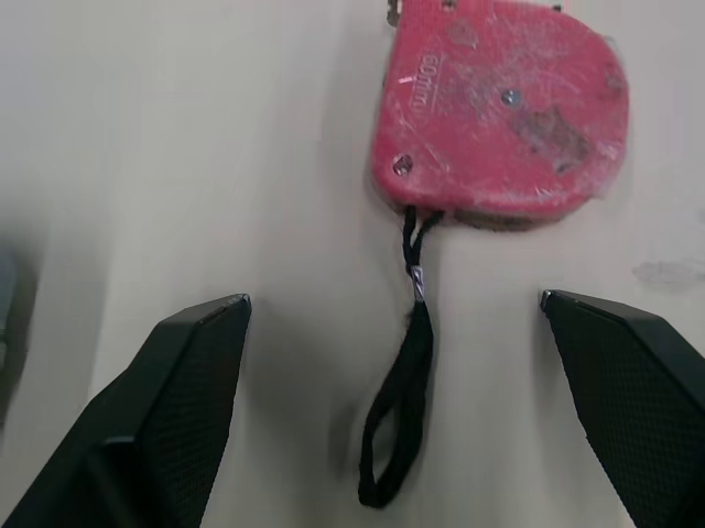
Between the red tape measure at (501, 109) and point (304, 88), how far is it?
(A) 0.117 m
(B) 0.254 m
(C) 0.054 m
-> C
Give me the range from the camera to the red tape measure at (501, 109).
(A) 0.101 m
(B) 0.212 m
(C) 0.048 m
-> A
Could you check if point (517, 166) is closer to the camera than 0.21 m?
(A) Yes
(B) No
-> A
